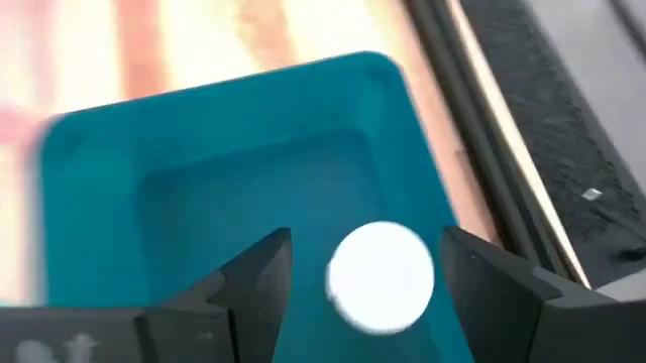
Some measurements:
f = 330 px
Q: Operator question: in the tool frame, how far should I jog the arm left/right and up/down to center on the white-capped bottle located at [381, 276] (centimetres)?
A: It's 1.4 centimetres right and 3.2 centimetres down in the gripper's frame.
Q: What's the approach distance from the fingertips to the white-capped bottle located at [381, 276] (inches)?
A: 0.9 inches.
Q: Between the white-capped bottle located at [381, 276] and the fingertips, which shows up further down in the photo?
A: In the photo, the white-capped bottle located at [381, 276] appears further down.
